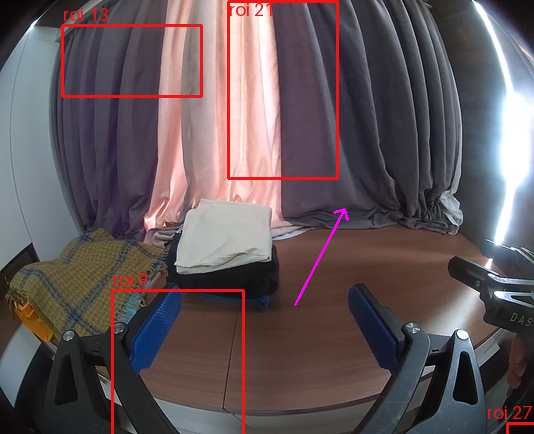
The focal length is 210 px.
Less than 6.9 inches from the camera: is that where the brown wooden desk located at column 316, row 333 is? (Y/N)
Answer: N.
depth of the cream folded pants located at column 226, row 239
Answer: Roughly 17.2 inches.
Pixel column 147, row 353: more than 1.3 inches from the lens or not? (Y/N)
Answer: Y.
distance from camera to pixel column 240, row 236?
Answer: Roughly 17.2 inches.
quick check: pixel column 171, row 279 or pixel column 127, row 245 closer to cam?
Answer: Pixel column 171, row 279.
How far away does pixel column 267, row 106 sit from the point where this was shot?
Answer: Roughly 22.4 inches.
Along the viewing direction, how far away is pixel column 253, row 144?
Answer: Roughly 22.3 inches.
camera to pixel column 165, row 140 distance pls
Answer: Roughly 21.8 inches.
